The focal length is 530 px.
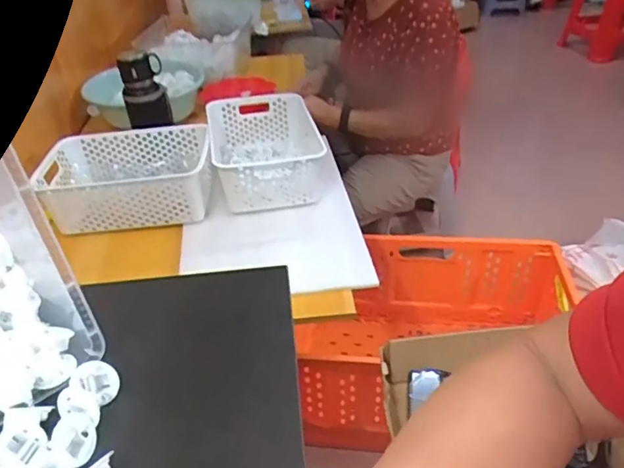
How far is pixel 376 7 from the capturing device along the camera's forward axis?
1275 mm

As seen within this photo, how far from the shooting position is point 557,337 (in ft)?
1.03

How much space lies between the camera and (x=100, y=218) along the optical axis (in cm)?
96.7

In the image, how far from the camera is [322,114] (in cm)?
132.1

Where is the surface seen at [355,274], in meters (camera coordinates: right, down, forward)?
(0.074, 0.069, 0.890)

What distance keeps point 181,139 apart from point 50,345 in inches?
29.10

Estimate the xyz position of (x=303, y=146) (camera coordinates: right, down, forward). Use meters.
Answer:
(-0.018, -0.187, 1.117)

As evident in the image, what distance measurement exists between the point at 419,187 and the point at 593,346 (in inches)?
49.26

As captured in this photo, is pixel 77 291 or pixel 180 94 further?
pixel 180 94

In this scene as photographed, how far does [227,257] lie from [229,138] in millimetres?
397

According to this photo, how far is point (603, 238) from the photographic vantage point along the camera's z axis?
4.606ft

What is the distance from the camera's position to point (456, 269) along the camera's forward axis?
52.88 inches

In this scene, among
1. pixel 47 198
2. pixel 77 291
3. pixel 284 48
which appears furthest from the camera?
pixel 284 48

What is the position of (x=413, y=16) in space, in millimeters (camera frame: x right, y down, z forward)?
(227, -488, 1178)

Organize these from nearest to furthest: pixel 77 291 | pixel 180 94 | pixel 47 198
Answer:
pixel 77 291 < pixel 47 198 < pixel 180 94

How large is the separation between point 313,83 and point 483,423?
4.199 ft

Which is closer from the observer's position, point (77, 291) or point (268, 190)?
point (77, 291)

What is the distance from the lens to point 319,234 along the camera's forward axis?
0.92 m

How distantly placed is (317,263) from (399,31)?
0.65 meters

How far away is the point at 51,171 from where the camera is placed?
1027 mm

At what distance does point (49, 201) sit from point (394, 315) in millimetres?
919

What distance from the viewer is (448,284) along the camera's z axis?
1.38 m

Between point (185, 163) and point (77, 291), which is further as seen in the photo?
point (185, 163)
